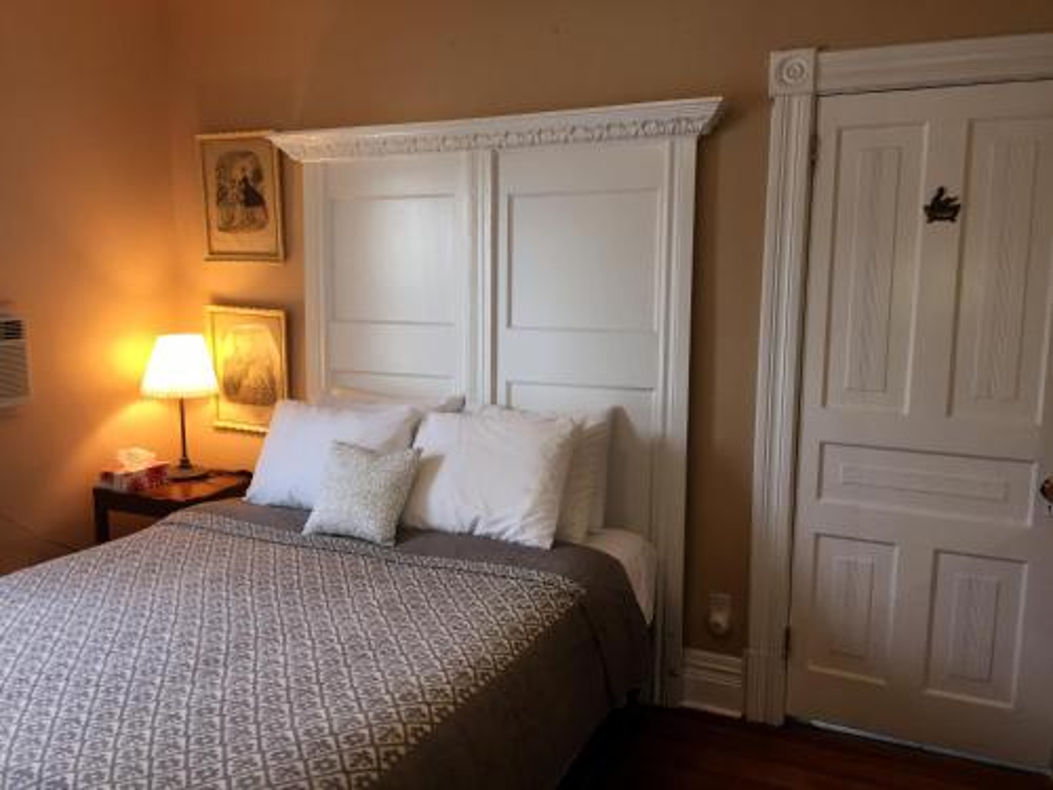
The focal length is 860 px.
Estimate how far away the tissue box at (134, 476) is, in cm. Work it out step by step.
Edge pixels: (98, 483), (168, 474)
Physical size ≈ 26.9 cm
Apparent size = √((168 − 98)² + (483 − 474)²) = 71 px
Distance from the camera = focal length × physical size ÷ apparent size = 860 × 26.9 ÷ 71 = 325.8 cm
